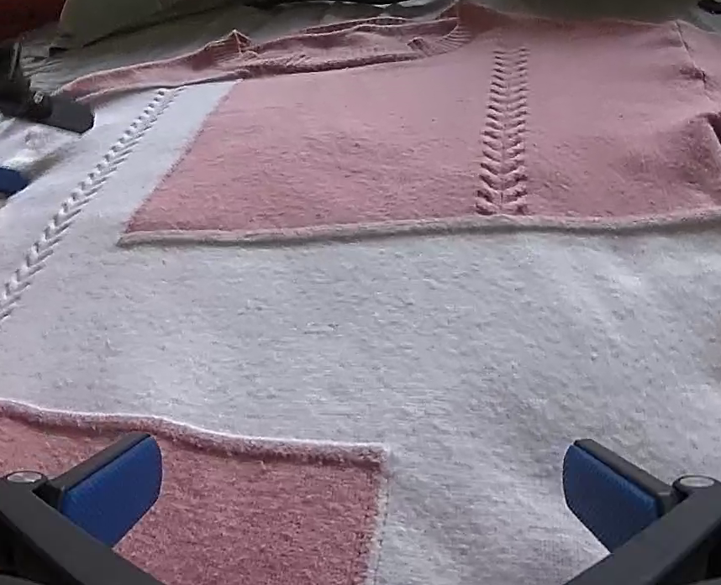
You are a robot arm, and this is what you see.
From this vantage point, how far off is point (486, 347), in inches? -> 8.0 in.
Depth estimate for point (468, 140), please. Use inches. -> 11.7 in.
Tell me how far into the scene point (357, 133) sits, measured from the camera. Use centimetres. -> 32.2 cm.
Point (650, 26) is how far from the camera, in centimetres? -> 37.7 cm.
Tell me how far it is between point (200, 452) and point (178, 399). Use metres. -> 0.025 m.
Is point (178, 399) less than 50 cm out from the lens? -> Yep.
